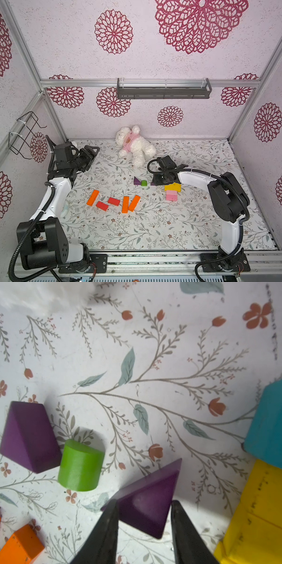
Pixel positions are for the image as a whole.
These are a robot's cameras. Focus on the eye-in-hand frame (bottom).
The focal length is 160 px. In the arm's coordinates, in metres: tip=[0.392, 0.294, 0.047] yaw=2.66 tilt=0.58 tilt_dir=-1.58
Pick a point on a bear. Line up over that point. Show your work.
Bear: at (38, 293)
Where the gripper would land: (146, 508)
Gap right in the image ~ -0.056 m
Gap up in the image ~ 0.118 m
Image right, in the arm's axes = (cos(yaw), sin(yaw)) = (cos(2.66), sin(2.66)) = (-0.886, 0.463)
Image up, in the arm's axes = (-sin(yaw), cos(yaw)) = (-0.463, -0.886)
Move = gap right * image right + gap up * image up = -0.056 * (-0.886, 0.463) + 0.118 * (-0.463, -0.886) = (-0.005, -0.130) m
Target = tip + move = (0.392, 0.294) + (-0.005, -0.130) = (0.387, 0.164) m
Length of the move = sqrt((-0.005)**2 + (-0.130)**2) = 0.130 m
Lined up before moving (within 0.02 m)? 0.130 >= 0.02, so no
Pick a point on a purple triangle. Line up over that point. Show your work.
Purple triangle: at (148, 501)
Where the gripper would land: (146, 508)
Gap right in the image ~ 0.001 m
Gap up in the image ~ 0.004 m
Image right, in the arm's axes = (cos(yaw), sin(yaw)) = (cos(2.66), sin(2.66)) = (-0.886, 0.463)
Image up, in the arm's axes = (-sin(yaw), cos(yaw)) = (-0.463, -0.886)
Move = gap right * image right + gap up * image up = 0.001 * (-0.886, 0.463) + 0.004 * (-0.463, -0.886) = (-0.003, -0.003) m
Target = tip + move = (0.392, 0.294) + (-0.003, -0.003) = (0.389, 0.291) m
Length of the move = sqrt((-0.003)**2 + (-0.003)**2) = 0.004 m
Lined up before moving (within 0.02 m)? 0.004 < 0.02, so yes
